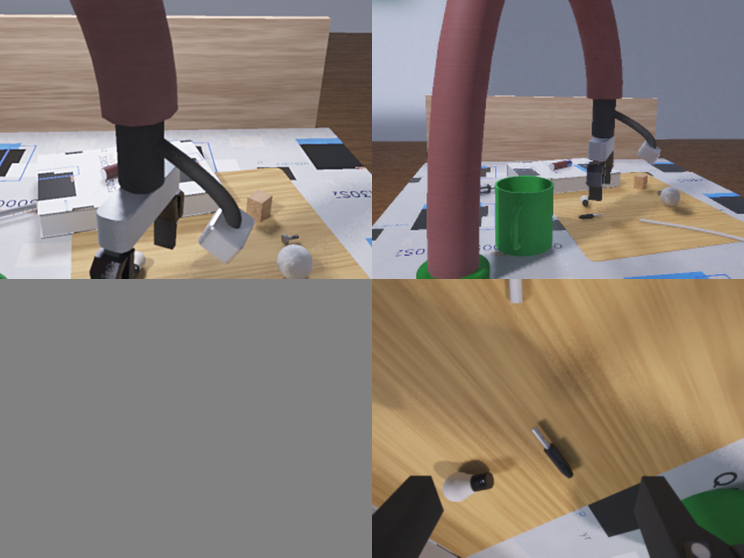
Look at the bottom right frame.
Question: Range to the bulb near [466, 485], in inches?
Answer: From the lens, the bulb near [466, 485] is about 6.0 inches away.

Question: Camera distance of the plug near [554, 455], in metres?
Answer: The plug near [554, 455] is at a depth of 0.146 metres.

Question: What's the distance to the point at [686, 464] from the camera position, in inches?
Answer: The point at [686, 464] has a depth from the camera of 6.2 inches.

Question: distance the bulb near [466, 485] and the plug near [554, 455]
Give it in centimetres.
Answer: In the real scene, the bulb near [466, 485] and the plug near [554, 455] are separated by 6.3 centimetres, point to point.

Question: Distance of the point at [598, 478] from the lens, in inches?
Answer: In this image, the depth of the point at [598, 478] is roughly 6.5 inches.

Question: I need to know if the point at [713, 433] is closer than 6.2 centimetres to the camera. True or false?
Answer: False

